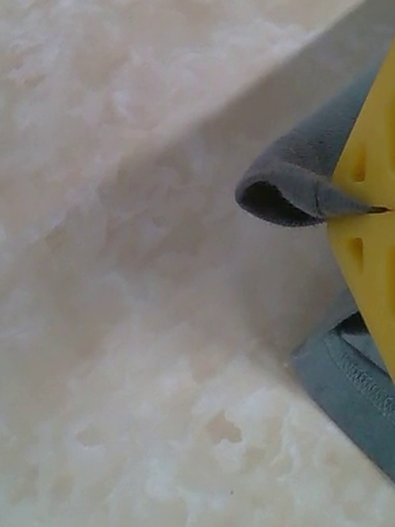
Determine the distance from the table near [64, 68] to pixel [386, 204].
approximately 0.254 metres
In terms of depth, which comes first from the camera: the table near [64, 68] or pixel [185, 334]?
pixel [185, 334]
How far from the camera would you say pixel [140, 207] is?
approximately 0.253 metres
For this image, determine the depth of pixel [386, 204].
approximately 0.073 metres
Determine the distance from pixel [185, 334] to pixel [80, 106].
approximately 0.134 metres
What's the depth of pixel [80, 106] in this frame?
approximately 0.276 metres
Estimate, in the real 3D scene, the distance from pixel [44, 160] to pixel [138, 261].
approximately 0.077 metres
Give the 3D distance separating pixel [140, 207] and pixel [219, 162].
approximately 0.043 metres
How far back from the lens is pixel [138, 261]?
approximately 0.245 metres
